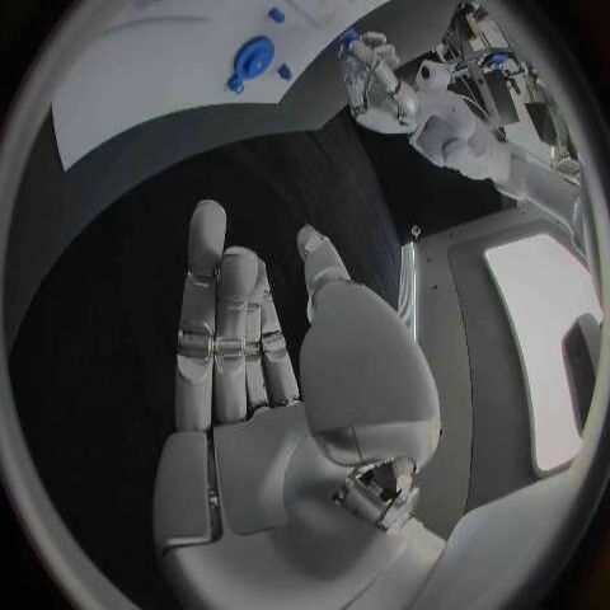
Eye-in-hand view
From the viewpoint, the surface at [334, 170] is farther than the surface at [324, 230] by approximately 0.230 m.
The scene depth at the surface at [308, 144] is 1.100 m.
In this image, the depth of the surface at [325, 210] is roughly 1.137 m.
Between the surface at [366, 216] and the surface at [303, 197], the one that lies farther from the camera is the surface at [366, 216].
The straight-line distance between the surface at [303, 197] and the surface at [366, 216] is 1.026 m.
The segment joining the surface at [315, 118] and the surface at [325, 210] has a length of 0.666 m.
